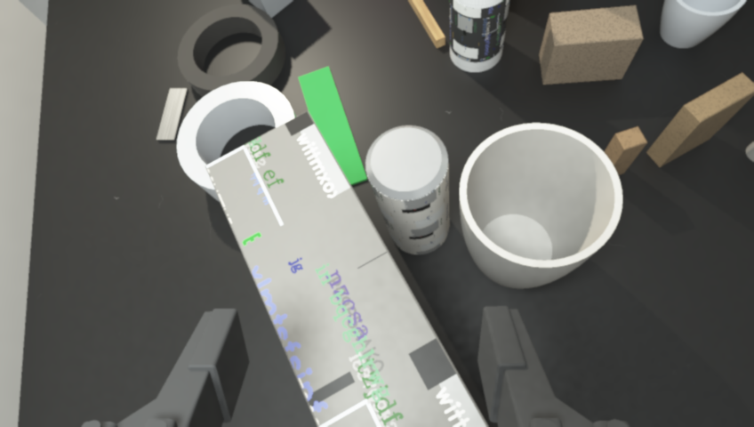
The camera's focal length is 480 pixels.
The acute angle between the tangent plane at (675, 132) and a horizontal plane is 90°.
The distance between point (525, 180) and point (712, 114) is 13.8 cm.
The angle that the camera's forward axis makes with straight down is 22°.
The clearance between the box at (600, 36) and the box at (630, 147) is 8.2 cm.
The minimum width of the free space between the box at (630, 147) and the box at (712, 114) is 2.6 cm.
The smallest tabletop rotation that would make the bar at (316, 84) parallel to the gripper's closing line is 73°.
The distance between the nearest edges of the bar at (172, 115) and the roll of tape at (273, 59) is 0.6 cm.
